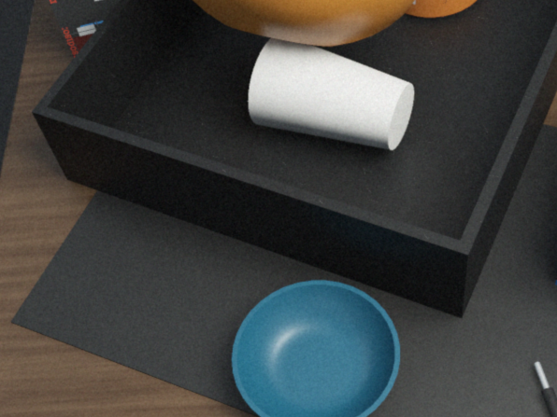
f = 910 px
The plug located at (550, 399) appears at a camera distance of 20.3 inches.
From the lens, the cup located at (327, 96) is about 23.7 inches away.
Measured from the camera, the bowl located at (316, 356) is 21.8 inches away.
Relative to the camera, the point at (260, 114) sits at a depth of 24.7 inches.
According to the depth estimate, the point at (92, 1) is 27.1 inches from the camera.
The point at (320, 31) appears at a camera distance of 22.6 inches.
